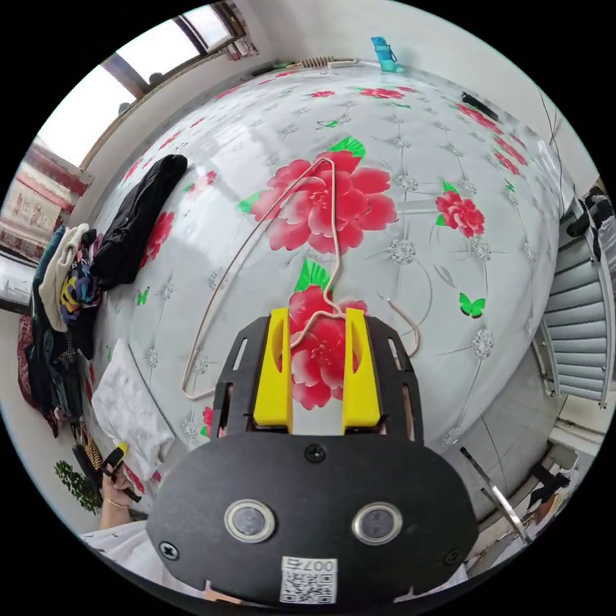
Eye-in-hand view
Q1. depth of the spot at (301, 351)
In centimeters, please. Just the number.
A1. 18

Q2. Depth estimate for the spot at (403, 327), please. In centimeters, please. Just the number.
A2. 15

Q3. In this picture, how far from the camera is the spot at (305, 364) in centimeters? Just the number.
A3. 17

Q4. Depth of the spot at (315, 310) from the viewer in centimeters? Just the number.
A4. 18

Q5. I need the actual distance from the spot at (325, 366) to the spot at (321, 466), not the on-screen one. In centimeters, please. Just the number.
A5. 13

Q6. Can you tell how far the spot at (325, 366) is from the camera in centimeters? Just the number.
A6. 17

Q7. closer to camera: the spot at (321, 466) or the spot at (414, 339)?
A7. spot at (321, 466)

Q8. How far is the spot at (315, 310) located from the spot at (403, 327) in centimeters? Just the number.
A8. 9

